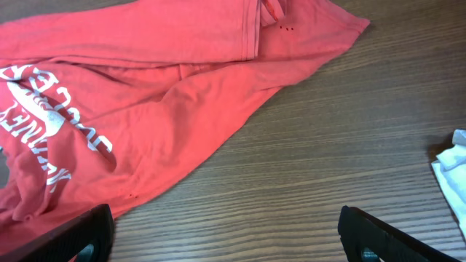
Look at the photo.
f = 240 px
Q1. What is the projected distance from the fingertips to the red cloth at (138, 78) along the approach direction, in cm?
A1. 24.4

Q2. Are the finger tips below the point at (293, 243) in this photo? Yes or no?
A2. No.

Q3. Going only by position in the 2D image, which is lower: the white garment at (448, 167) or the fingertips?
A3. The fingertips.

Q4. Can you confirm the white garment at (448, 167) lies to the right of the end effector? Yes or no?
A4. Yes.

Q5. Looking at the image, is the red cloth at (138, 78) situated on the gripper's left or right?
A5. left

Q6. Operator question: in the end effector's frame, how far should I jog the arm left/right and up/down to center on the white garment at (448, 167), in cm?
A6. right: 22.6 and down: 6.4

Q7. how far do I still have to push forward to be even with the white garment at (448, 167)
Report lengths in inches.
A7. 5.3

